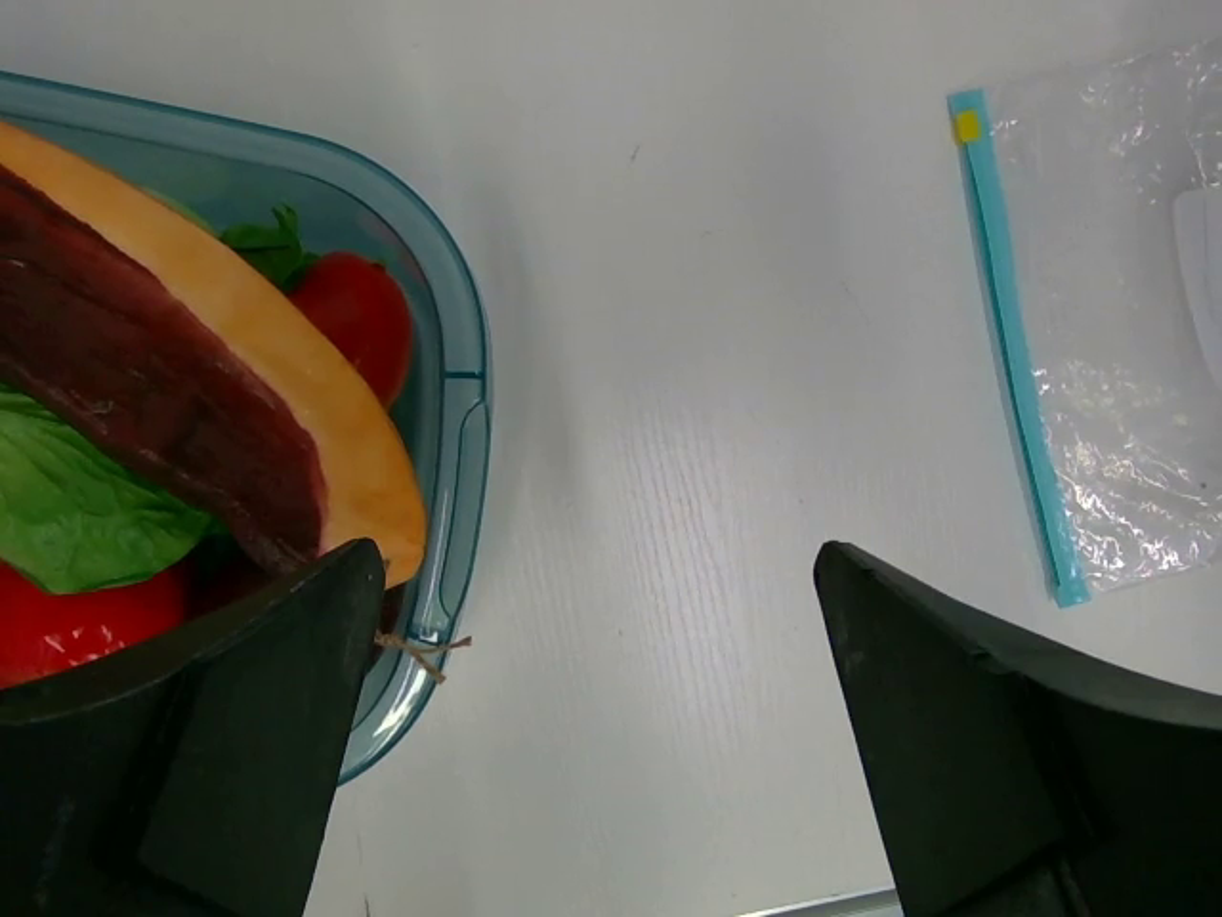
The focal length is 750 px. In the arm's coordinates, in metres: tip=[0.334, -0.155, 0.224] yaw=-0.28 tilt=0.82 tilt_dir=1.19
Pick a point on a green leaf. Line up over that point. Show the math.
Green leaf: at (86, 526)
Where the gripper would land: (560, 483)
Offset right in the picture: about -0.163 m
Offset up in the picture: about -0.007 m
Picture right, in the arm's axes = (cos(yaw), sin(yaw)) = (cos(-0.28), sin(-0.28)) = (0.961, -0.276)
Picture up, in the arm's axes = (-sin(yaw), cos(yaw)) = (0.276, 0.961)
Move = offset right * picture right + offset up * picture up = -0.163 * (0.961, -0.276) + (-0.007) * (0.276, 0.961) = (-0.159, 0.038) m
Goal = tip + move = (0.334, -0.155) + (-0.159, 0.038) = (0.175, -0.117) m
Length of the move = sqrt((-0.159)^2 + 0.038^2) = 0.163 m
Lined up to begin with (within 0.02 m)? 0.163 >= 0.02, so no
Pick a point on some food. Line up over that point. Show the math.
Food: at (138, 325)
Where the gripper would land: (560, 483)
Offset right in the picture: about -0.146 m
Offset up in the picture: about 0.060 m
Picture right, in the arm's axes = (cos(yaw), sin(yaw)) = (cos(-0.28), sin(-0.28)) = (0.961, -0.276)
Picture up, in the arm's axes = (-sin(yaw), cos(yaw)) = (0.276, 0.961)
Move = offset right * picture right + offset up * picture up = -0.146 * (0.961, -0.276) + 0.060 * (0.276, 0.961) = (-0.124, 0.098) m
Goal = tip + move = (0.334, -0.155) + (-0.124, 0.098) = (0.210, -0.057) m
Length of the move = sqrt((-0.124)^2 + 0.098^2) = 0.158 m
Lined up to begin with (within 0.02 m)? 0.158 >= 0.02, so no
